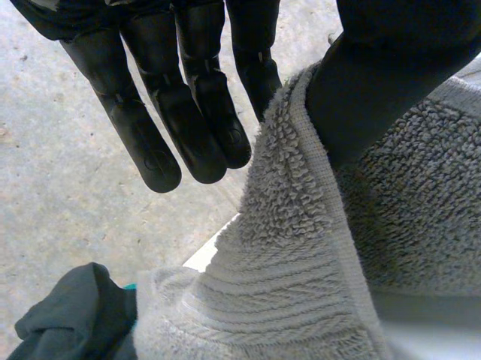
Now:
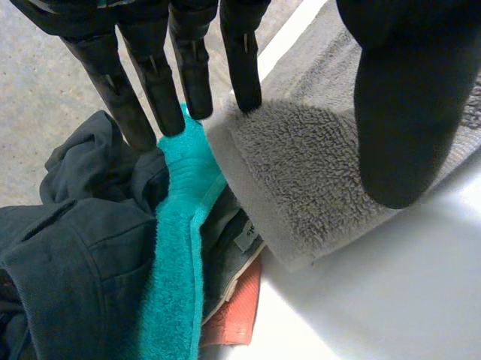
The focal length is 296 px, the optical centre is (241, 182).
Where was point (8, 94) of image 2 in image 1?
[14, 194]
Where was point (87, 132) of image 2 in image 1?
[70, 315]
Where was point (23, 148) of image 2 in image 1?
[11, 249]
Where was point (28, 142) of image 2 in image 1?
[18, 243]
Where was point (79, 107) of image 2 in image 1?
[81, 214]
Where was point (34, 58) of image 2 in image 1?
[51, 164]
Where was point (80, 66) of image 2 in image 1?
[93, 175]
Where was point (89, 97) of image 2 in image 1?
[94, 205]
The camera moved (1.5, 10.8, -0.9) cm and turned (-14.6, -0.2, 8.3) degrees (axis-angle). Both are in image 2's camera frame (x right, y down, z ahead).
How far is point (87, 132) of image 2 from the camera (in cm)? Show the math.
Match in image 1: (70, 315)
Lens distortion: small
Corrected for the turn = (70, 315) rotated by (14.6, 0.2, -8.3) degrees = (100, 253)
Disparity in y = 253 - 132 = 121 px
Pixels from centre = 253 - 182 = 71 px
Depth = (focal length * move down - pixels from centre * move ahead) / disparity = (296 * 10.8 - 71 * (-0.9)) / 121 = (3196.8 - (-63.9)) / 121 = 3260.7 / 121 = 26.9 cm
